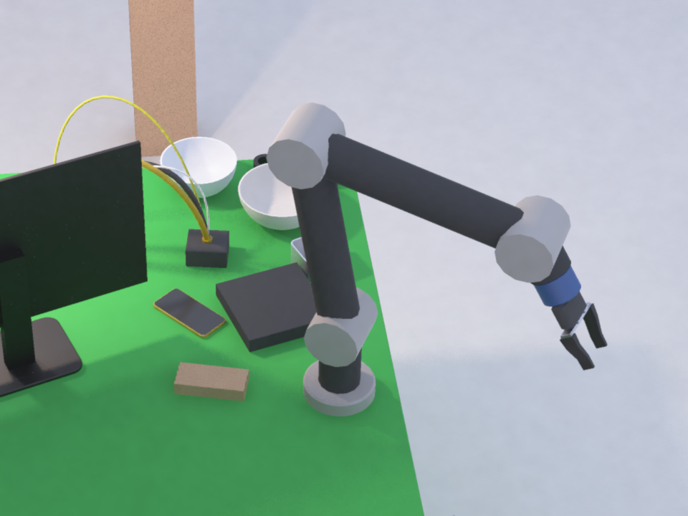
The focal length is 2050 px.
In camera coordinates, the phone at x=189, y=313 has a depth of 4.07 m.
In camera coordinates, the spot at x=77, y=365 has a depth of 3.95 m.
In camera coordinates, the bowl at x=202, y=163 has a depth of 4.42 m.
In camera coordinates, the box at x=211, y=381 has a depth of 3.90 m.
